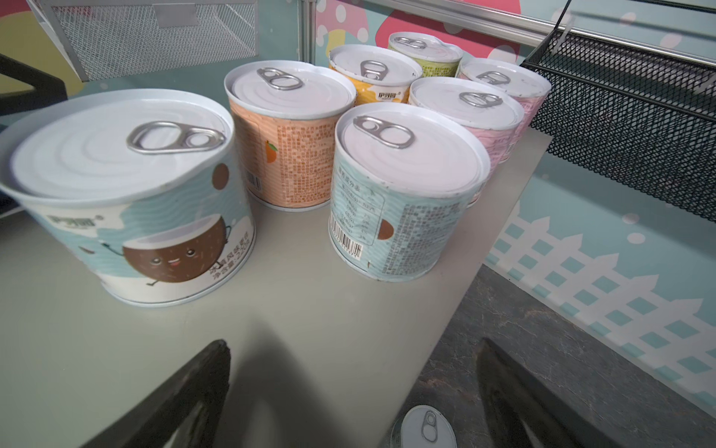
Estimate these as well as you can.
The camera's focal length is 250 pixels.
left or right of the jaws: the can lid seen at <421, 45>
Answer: right
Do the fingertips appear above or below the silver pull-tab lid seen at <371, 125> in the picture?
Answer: below
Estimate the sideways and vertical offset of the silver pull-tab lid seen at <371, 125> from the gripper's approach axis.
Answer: 1.2 centimetres to the right, 6.7 centimetres up
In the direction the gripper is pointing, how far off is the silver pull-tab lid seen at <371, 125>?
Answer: ~7.6 centimetres
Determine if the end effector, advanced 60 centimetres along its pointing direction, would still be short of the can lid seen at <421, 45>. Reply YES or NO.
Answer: NO
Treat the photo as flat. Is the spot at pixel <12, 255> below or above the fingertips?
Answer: above
